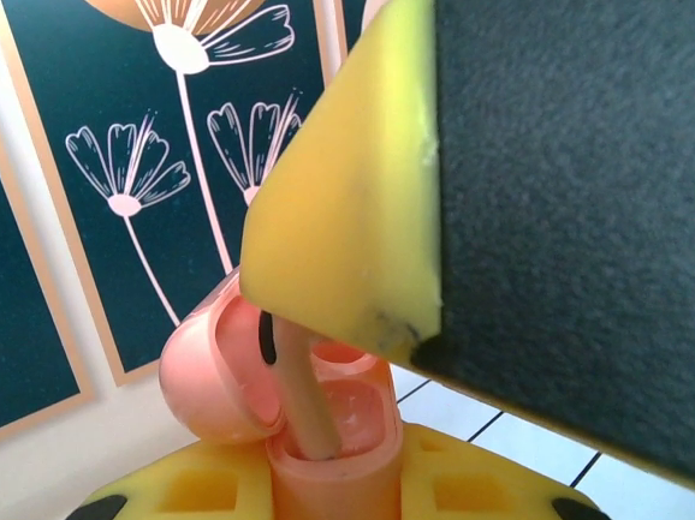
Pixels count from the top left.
Q1. From where the camera sits, does the spot at (117, 264) lie nearer than the open salmon-pink plastic charging case at pixel (209, 389)?
A1. No

Q2. Does the camera see the spot at (272, 165) at a greater distance than the spot at (105, 425)?
A2. Yes

Q3. What's the z-distance of the spot at (306, 4) from the camera? Round it.
A3. Around 54 centimetres

Q4. depth from camera for the spot at (155, 502)
Round it.
A4. Around 6 centimetres

Q5. Depth estimate for the spot at (212, 504), please. Round it.
A5. Around 7 centimetres

Q6. How far does the spot at (182, 108) lie from the point of view of this shot? Round it.
A6. Around 47 centimetres

Q7. In the actual world, the spot at (155, 502) is how far from the spot at (212, 504)? Round it.
A7. Around 1 centimetre

Q8. What is the distance between the spot at (117, 264) and the spot at (272, 165), measured point to point? Round it.
A8. Around 20 centimetres

